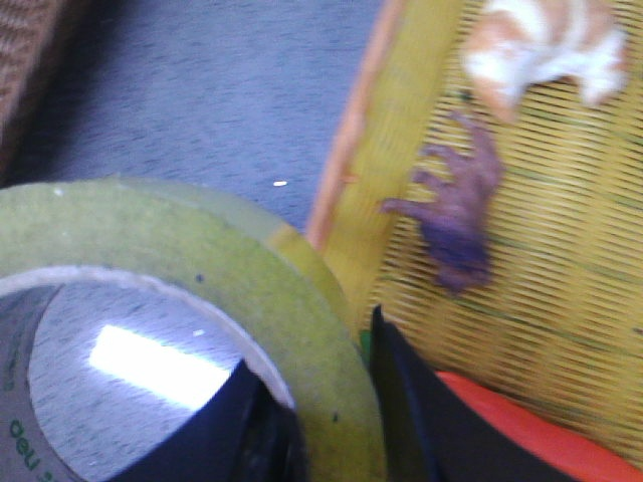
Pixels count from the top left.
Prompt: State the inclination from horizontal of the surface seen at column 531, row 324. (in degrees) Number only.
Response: 6

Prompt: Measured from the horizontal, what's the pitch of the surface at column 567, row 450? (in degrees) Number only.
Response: 30

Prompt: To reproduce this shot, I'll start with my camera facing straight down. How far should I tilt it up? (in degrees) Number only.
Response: 11

